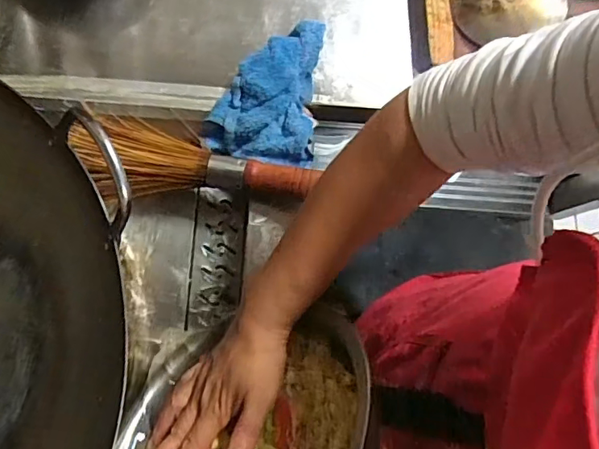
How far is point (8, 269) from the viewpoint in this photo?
47.1cm

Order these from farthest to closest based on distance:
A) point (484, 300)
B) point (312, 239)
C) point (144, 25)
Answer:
point (144, 25) > point (484, 300) > point (312, 239)

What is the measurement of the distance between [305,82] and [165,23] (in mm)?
184

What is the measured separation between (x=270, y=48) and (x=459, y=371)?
1.214 ft

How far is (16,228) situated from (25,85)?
0.607 ft

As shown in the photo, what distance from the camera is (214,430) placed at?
436mm

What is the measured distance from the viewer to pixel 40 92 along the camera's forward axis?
21.84 inches

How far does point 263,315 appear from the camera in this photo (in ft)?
1.430

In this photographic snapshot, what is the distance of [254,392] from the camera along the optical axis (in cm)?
42.6

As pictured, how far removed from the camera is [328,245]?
1.348 feet

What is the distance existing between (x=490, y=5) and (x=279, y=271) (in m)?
0.402

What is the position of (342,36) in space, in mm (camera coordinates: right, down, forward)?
(53, -233, 645)

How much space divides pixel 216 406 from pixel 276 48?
1.212ft

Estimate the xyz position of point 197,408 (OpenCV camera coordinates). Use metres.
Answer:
(-0.085, 0.151, 0.443)

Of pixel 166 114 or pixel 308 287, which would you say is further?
pixel 166 114

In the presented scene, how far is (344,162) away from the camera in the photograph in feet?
1.313

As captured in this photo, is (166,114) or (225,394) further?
(166,114)

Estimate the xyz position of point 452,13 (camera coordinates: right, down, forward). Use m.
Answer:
(0.176, -0.245, 0.611)

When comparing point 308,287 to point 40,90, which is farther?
point 40,90

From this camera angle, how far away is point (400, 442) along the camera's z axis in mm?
457

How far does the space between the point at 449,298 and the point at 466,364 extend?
0.399 feet

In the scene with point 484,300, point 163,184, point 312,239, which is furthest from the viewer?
point 163,184

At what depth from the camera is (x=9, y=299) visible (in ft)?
1.533
